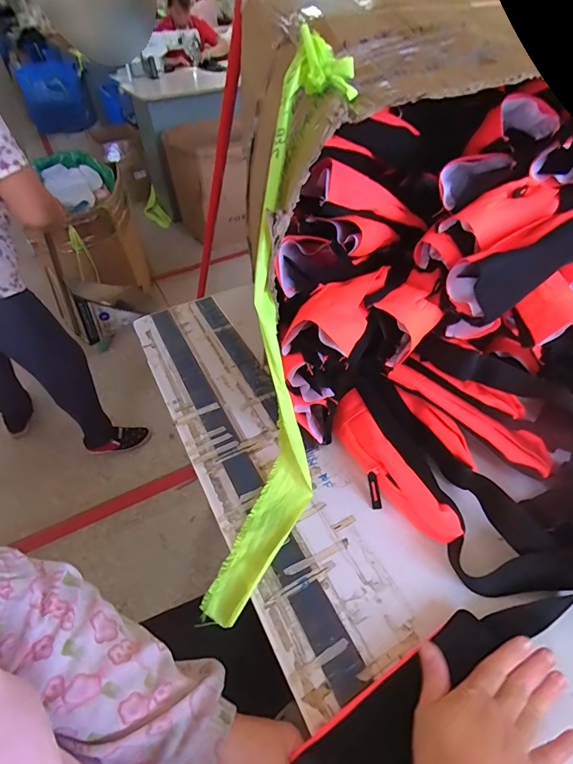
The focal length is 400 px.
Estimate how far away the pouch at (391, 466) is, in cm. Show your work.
Edge pixels: (338, 404), (451, 542)
Physical size ≈ 22.9 cm
Apparent size = sqrt((451 - 338)^2 + (542 - 404)^2) = 178 px
Depth = focal length * physical size / apparent size = 400 * 22.9 / 178 = 51.5 cm
